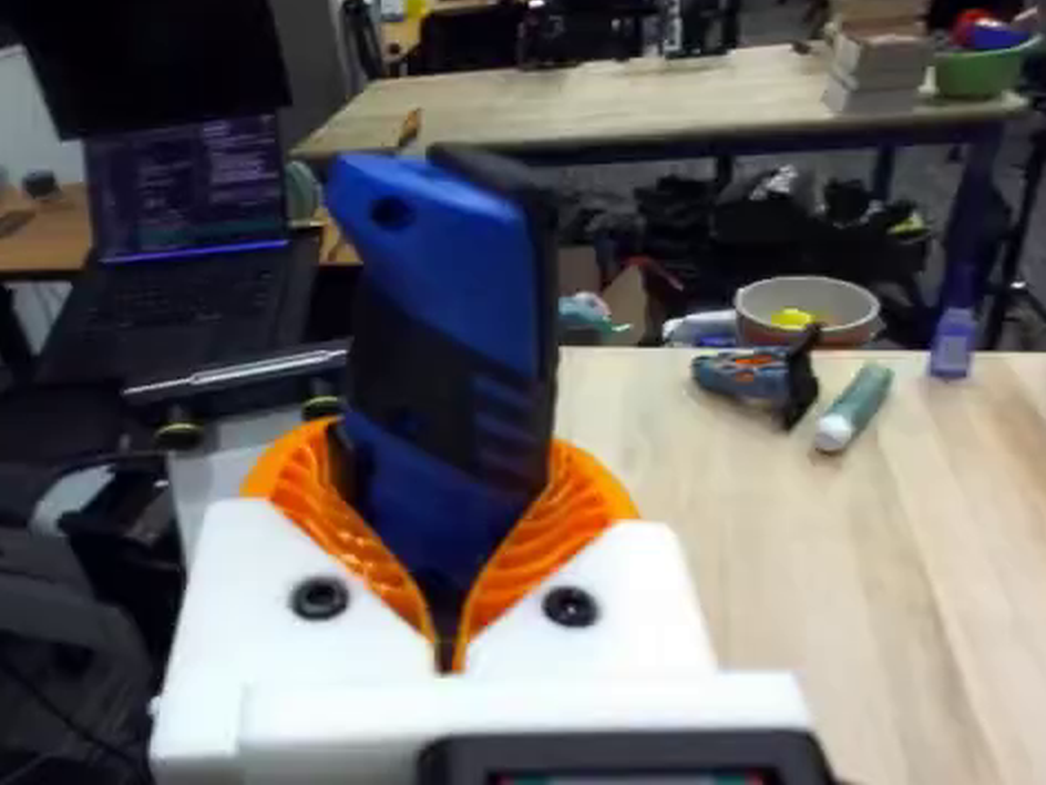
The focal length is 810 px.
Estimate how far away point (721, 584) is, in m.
0.611
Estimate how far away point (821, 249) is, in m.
2.487
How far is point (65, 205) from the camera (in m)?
2.077
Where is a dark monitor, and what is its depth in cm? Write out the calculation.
Pixel: (158, 56)
Edges: (32, 62), (282, 62)
Apparent span = 282 - 32 = 250 px
True span: about 60.2 cm
Depth = focal length * true span / apparent span = 810 * 60.2 / 250 = 195.0 cm
